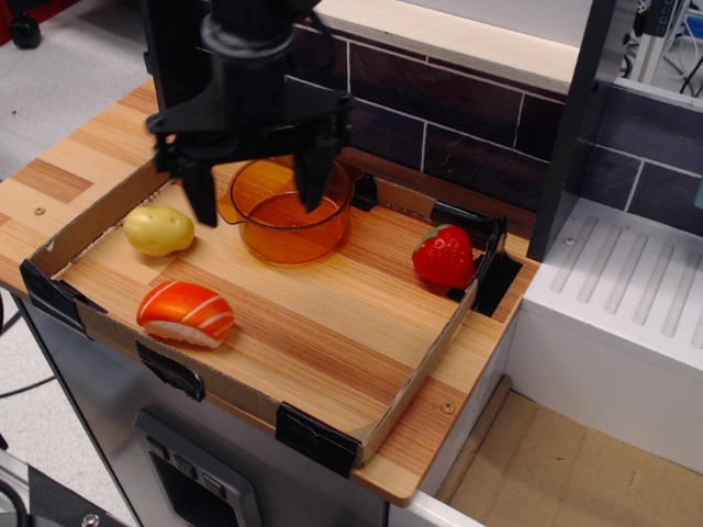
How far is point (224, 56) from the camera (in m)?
0.284
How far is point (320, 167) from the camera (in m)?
0.351
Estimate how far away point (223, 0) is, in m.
0.275
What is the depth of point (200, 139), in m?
0.339
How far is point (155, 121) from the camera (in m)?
0.318
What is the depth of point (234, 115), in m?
0.314
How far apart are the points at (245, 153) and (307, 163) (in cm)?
3.2
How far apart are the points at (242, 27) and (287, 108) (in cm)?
5.7
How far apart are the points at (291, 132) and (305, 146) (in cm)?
1.1
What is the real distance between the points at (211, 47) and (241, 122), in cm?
4.2
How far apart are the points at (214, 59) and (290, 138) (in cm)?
5.3
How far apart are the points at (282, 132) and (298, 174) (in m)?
0.041
